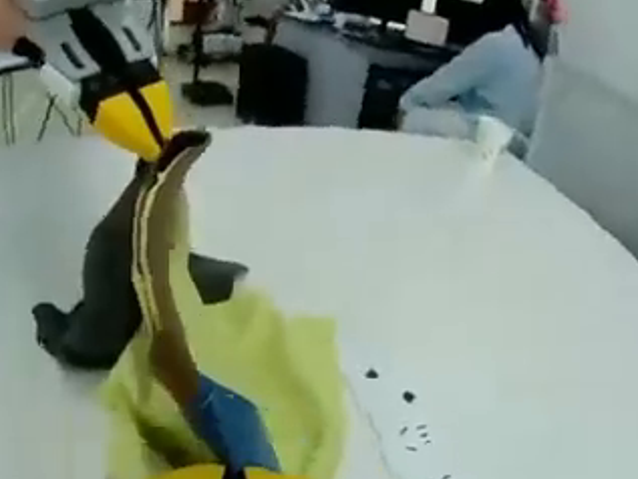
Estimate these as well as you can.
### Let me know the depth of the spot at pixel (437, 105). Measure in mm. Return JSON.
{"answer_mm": 1829}

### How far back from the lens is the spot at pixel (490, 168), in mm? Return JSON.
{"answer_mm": 747}

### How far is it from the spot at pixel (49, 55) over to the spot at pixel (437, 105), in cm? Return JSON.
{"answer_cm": 183.5}

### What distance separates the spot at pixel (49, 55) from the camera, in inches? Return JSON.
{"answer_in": 8.3}

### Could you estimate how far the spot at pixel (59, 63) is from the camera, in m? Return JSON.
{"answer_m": 0.213}

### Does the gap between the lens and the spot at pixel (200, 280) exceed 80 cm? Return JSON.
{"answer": false}

